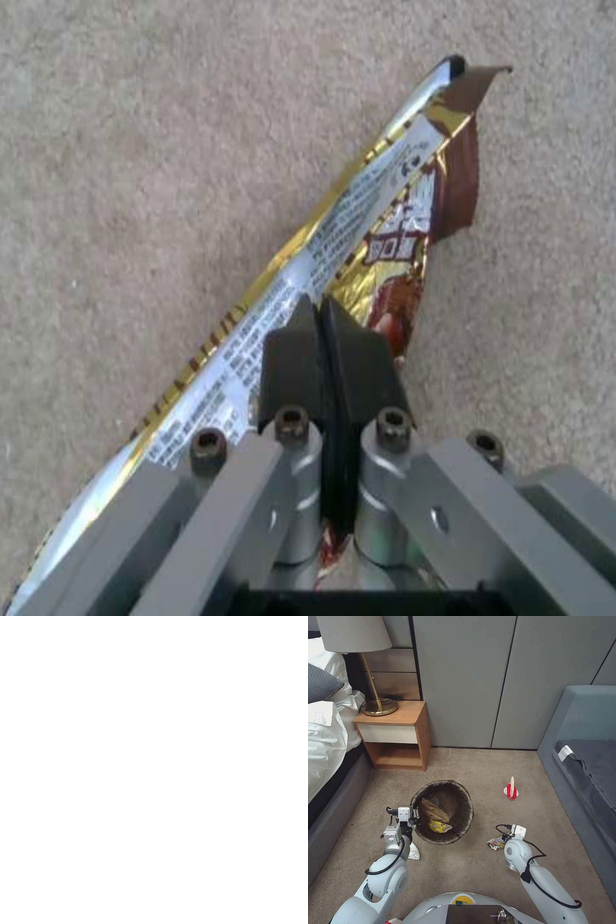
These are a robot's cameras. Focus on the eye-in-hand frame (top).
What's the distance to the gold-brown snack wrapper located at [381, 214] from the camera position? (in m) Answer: Approximately 0.137 metres
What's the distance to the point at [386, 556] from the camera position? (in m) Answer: Approximately 0.098 metres
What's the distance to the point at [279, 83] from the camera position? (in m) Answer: Approximately 0.183 metres
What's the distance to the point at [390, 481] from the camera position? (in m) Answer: Approximately 0.090 metres
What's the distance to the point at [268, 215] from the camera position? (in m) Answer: Approximately 0.176 metres
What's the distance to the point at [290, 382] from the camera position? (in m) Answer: Approximately 0.107 metres
